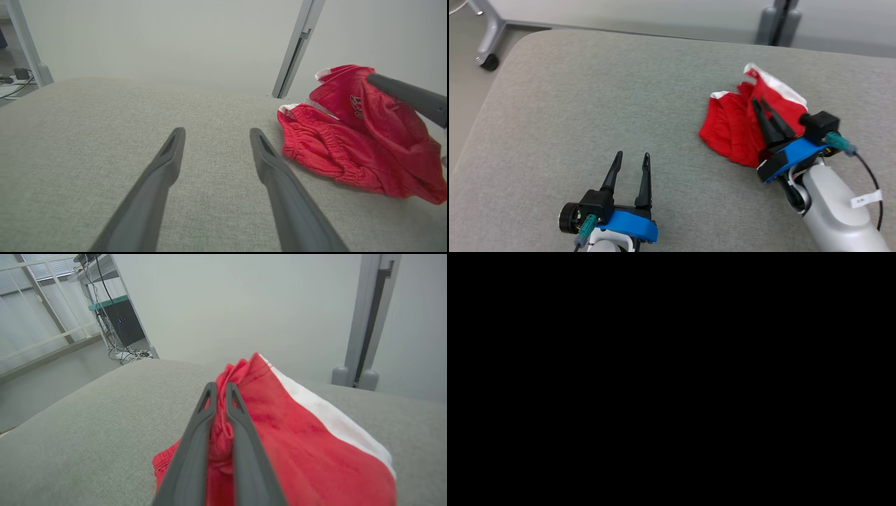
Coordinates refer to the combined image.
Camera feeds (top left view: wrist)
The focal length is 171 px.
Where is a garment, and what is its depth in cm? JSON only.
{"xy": [324, 150], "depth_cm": 21.3}
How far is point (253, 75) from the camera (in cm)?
67.6
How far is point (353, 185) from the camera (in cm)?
20.1
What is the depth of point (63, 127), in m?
0.229
